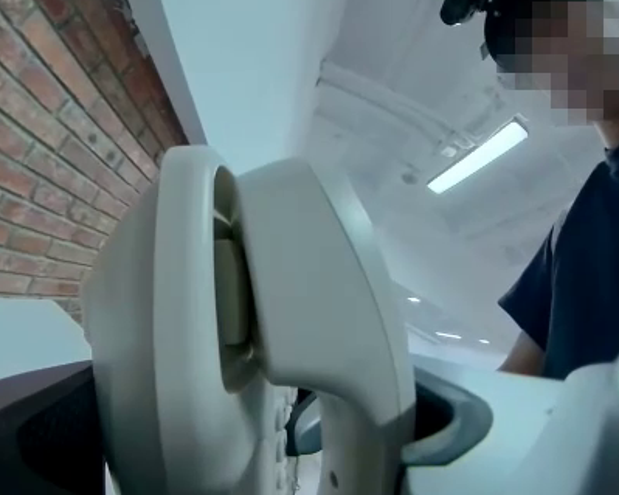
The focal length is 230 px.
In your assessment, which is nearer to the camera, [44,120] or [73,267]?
[44,120]

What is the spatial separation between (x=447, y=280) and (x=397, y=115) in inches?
107.53

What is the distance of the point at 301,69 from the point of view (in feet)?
3.885

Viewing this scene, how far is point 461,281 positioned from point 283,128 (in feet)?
11.748

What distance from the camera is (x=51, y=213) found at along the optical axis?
33.1 centimetres

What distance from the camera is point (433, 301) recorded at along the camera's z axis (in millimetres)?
3441

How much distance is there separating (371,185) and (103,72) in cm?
327.4

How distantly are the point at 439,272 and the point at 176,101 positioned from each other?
3886 mm

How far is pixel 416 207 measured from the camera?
3577 millimetres

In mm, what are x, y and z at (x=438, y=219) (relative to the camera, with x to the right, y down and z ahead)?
(2019, -418, 3621)

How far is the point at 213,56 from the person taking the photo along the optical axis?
0.452 m

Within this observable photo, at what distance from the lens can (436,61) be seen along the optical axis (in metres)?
1.536

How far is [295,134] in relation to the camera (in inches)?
78.72

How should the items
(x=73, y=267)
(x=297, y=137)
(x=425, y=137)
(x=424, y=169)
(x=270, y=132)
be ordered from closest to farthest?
(x=73, y=267) < (x=270, y=132) < (x=425, y=137) < (x=297, y=137) < (x=424, y=169)

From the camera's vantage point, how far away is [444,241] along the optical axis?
359.8 centimetres

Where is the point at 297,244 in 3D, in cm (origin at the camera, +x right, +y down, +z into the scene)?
(-0.3, -0.1, 6.4)

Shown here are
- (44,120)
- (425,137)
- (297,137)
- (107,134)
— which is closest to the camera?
(44,120)

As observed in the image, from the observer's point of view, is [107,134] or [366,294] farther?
[107,134]

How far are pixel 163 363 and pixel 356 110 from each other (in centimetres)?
255.9

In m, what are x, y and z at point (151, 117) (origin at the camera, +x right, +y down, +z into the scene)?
(-0.434, -0.384, 0.518)

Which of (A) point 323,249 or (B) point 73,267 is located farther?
(B) point 73,267

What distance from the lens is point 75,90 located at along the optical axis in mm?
261

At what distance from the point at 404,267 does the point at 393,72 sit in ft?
8.077
